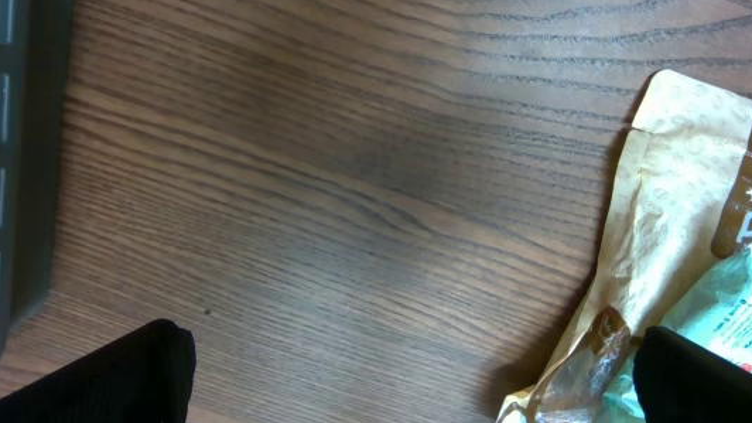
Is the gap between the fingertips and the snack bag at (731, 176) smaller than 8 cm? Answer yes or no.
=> No
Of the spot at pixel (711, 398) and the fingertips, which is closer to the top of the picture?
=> The fingertips
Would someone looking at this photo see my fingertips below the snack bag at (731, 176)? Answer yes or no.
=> Yes
